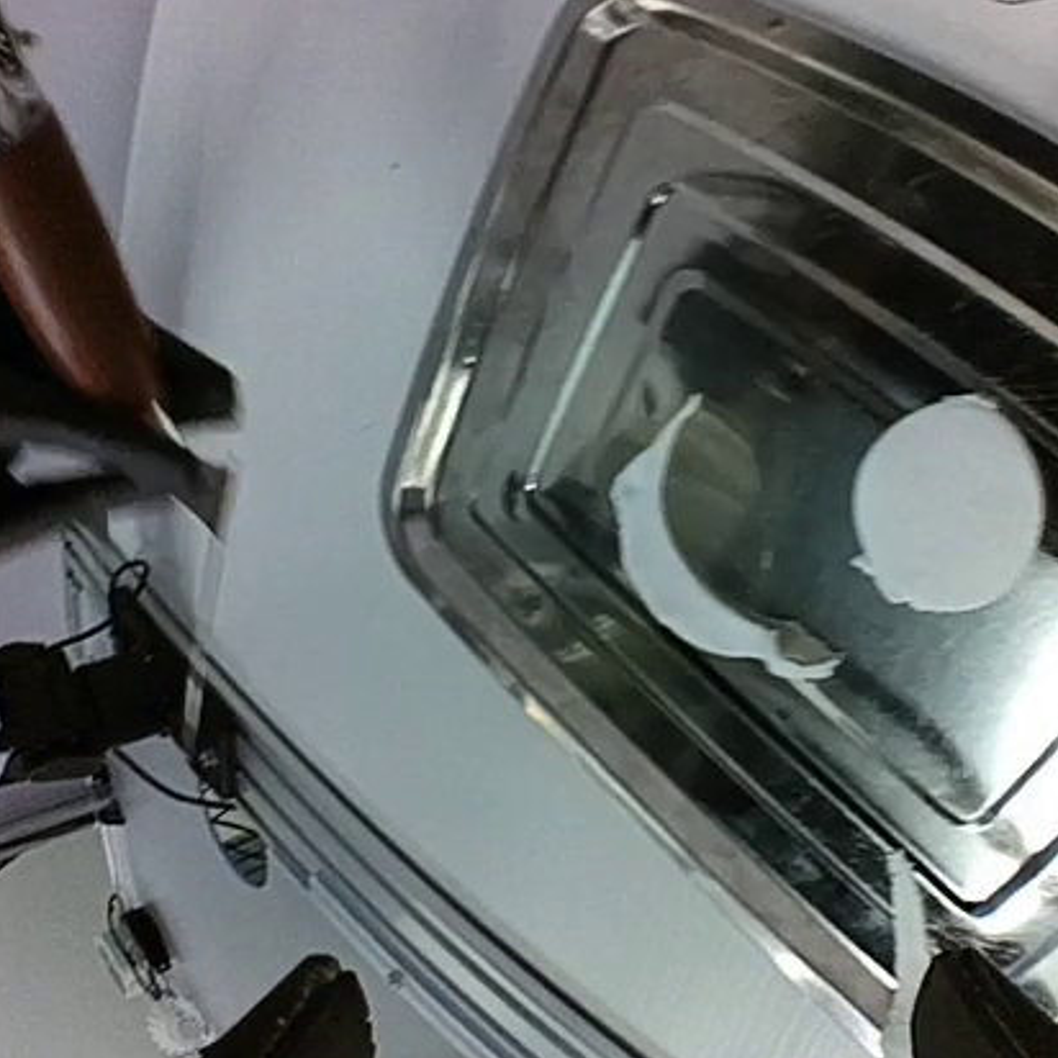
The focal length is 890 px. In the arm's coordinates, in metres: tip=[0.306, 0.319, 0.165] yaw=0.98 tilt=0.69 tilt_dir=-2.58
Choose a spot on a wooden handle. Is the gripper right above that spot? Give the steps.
Wooden handle: pixel (42, 232)
Going straight down, the gripper lands at: (1027, 643)
Gap right in the picture ≈ -0.143 m
Gap up in the picture ≈ 0.105 m
Picture right, in the arm's axes = (cos(yaw), sin(yaw)) = (cos(0.98), sin(0.98)) = (0.557, 0.830)
Picture up, in the arm's axes = (-sin(yaw), cos(yaw)) = (-0.830, 0.557)
Move = gap right · picture right + gap up · picture up = -0.143 · (0.557, 0.830) + 0.105 · (-0.830, 0.557) = (-0.167, -0.060) m
Target = tip + move = (0.306, 0.319) + (-0.167, -0.060) = (0.139, 0.259) m
Distance to move = √((-0.167)² + (-0.060)²) = 0.177 m
Lined up (within 0.02 m)? 0.177 ≥ 0.02, so no
